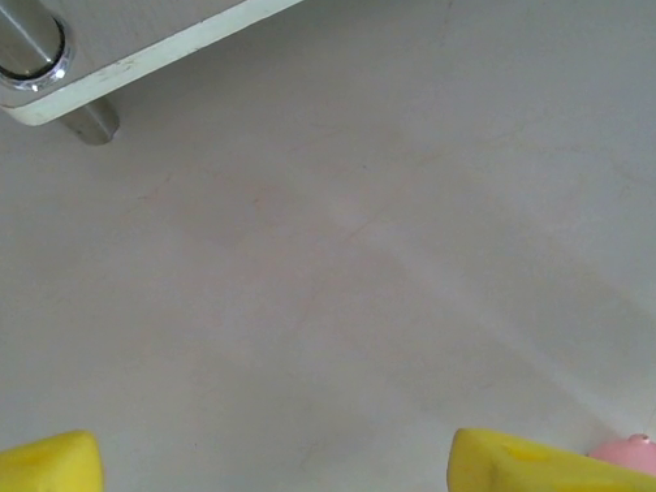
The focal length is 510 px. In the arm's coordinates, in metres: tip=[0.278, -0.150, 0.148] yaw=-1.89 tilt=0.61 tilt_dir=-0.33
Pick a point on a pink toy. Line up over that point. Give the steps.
Pink toy: pixel (630, 456)
Where the gripper would land: (273, 395)
Offset right in the image ≈ 0.144 m
Offset up in the image ≈ -0.025 m
Image right, in the arm's axes = (cos(yaw), sin(yaw)) = (cos(-1.89), sin(-1.89)) = (-0.314, -0.949)
Image up, in the arm's axes = (-sin(yaw), cos(yaw)) = (0.949, -0.314)
Move = offset right × image right + offset up × image up = 0.144 × (-0.314, -0.949) + (-0.025) × (0.949, -0.314) = (-0.069, -0.129) m
Target = tip + move = (0.278, -0.150) + (-0.069, -0.129) = (0.209, -0.279) m
Length of the move = √((-0.069)² + (-0.129)²) = 0.146 m
Already lined up (within 0.02 m)? 0.146 ≥ 0.02, so no
